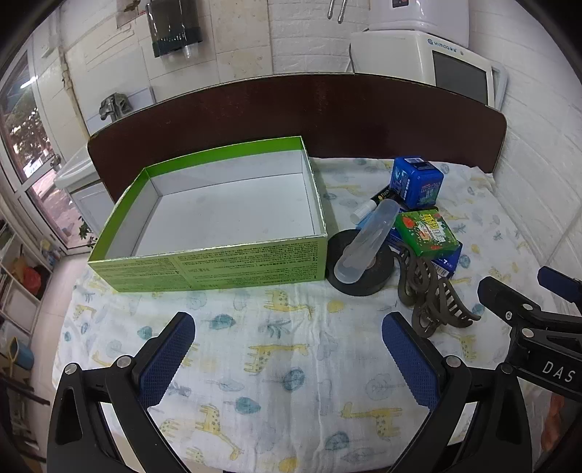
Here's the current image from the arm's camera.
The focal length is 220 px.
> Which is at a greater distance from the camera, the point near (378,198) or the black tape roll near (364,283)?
The point near (378,198).
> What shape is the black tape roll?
Round, like a ring
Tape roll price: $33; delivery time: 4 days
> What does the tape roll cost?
$33
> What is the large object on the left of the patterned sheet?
An open, empty green box
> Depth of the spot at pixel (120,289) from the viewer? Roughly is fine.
About 9 in.
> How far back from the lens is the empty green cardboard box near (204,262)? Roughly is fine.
About 8 in.
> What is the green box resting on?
The green box is on the animal-print sheet.
